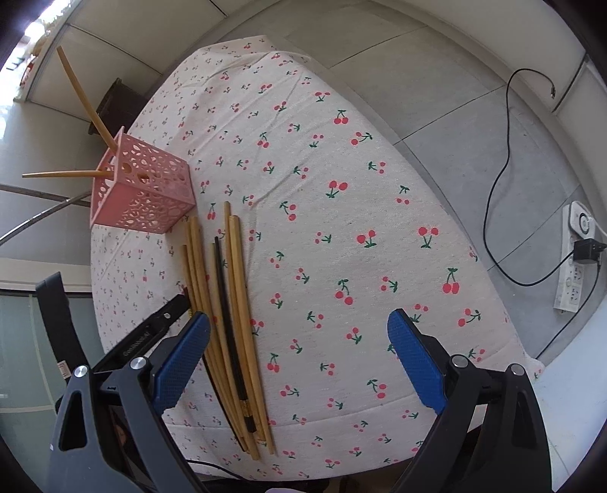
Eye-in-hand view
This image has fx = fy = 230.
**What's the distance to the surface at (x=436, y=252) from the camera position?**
about 137 mm

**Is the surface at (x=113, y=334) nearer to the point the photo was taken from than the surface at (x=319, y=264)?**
no

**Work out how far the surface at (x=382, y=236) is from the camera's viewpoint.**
about 154 mm

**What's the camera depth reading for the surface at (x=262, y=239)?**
about 193 mm

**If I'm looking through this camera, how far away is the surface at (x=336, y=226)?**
about 168 mm

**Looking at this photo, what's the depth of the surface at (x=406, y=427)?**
about 129 mm

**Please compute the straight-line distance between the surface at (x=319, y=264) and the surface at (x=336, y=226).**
about 30 mm

